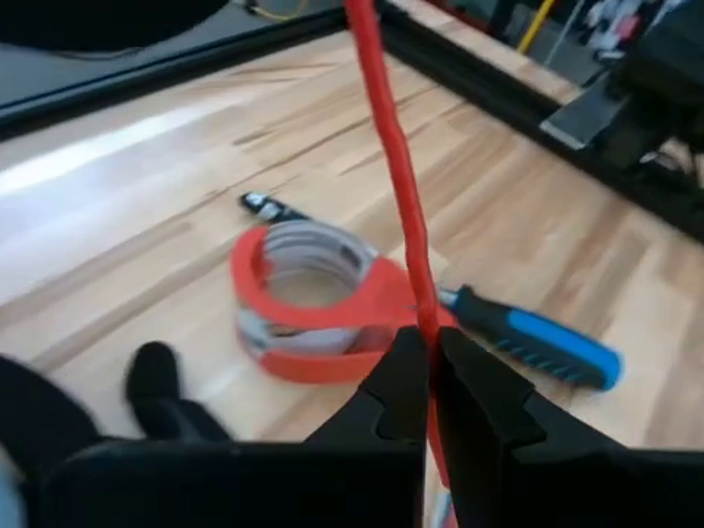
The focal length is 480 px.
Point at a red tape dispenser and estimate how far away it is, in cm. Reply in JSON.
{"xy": [316, 345], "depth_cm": 25.9}
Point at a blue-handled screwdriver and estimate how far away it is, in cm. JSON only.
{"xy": [550, 346], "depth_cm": 31.3}
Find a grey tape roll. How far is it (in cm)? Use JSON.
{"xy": [308, 248], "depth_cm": 31.2}
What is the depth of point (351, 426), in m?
0.062
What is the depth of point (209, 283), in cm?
32.2
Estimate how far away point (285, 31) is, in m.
0.540
